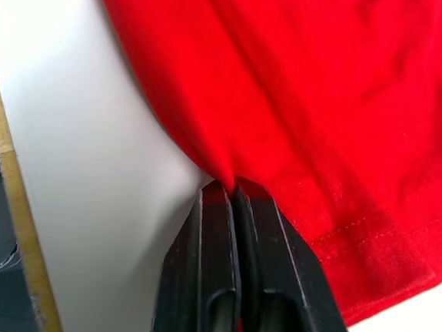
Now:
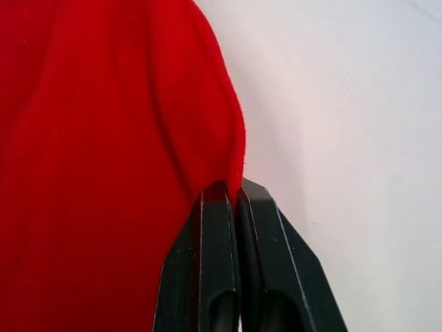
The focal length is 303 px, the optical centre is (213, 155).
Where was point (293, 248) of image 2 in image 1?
on the gripper
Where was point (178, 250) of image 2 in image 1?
on the gripper
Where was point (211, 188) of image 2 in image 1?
on the gripper
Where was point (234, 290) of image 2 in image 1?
on the gripper
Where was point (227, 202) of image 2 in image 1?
on the gripper
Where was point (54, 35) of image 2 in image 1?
out of view
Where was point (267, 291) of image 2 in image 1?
on the gripper
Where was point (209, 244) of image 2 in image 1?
on the gripper
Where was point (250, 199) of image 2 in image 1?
on the gripper
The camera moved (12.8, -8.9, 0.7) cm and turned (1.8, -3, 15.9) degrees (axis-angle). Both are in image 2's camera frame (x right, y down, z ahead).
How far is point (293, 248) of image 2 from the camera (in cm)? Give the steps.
Same point in image 1: it moves with the camera, so can't triangulate
Depth by eye ≈ 6.3 cm
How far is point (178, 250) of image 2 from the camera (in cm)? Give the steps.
Same point in image 1: it moves with the camera, so can't triangulate
Depth by eye ≈ 6.4 cm
